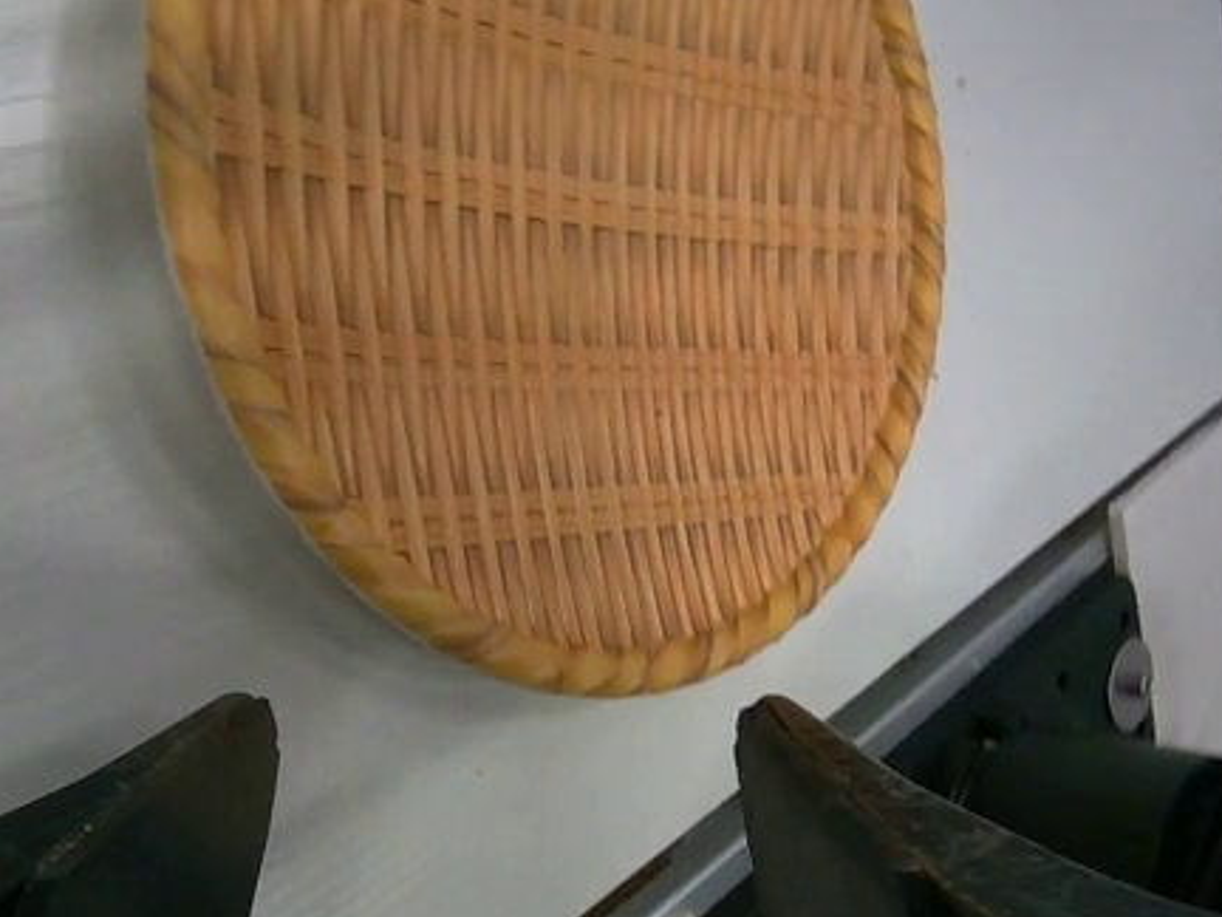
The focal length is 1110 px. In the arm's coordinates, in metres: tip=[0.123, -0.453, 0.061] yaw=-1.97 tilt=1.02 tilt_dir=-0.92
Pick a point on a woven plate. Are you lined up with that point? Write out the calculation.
Woven plate: pixel (555, 196)
Going straight down, the gripper lands at: (333, 686)
Error right in the picture ≈ 0.036 m
Error up in the picture ≈ 0.085 m
Picture right, in the arm's axes = (cos(yaw), sin(yaw)) = (cos(-1.97), sin(-1.97)) = (-0.389, -0.921)
Picture up, in the arm's axes = (-sin(yaw), cos(yaw)) = (0.921, -0.389)
Move = error right × picture right + error up × picture up = 0.036 × (-0.389, -0.921) + 0.085 × (0.921, -0.389) = (0.064, -0.066) m
Target = tip + move = (0.123, -0.453) + (0.064, -0.066) = (0.187, -0.519) m
Distance to move = √(0.064² + (-0.066)²) = 0.092 m
Lined up (within 0.02 m)? 0.092 ≥ 0.02, so no
